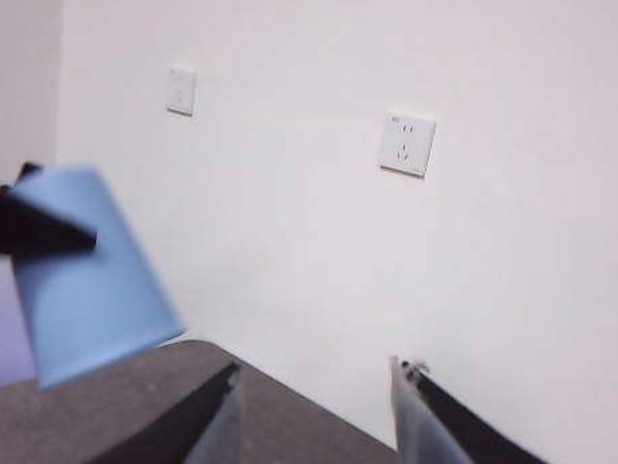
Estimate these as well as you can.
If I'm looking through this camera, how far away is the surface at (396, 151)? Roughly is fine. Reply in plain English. Seen from the camera, the surface at (396, 151) lies at a depth of 931 millimeters.
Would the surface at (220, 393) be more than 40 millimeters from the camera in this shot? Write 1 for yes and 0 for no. 1
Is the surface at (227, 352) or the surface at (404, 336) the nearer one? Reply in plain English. Of the surface at (227, 352) and the surface at (404, 336), the lower depth value goes to the surface at (404, 336).
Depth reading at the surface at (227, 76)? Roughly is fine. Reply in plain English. As far as I can tell, the surface at (227, 76) is 1117 millimeters from the camera.
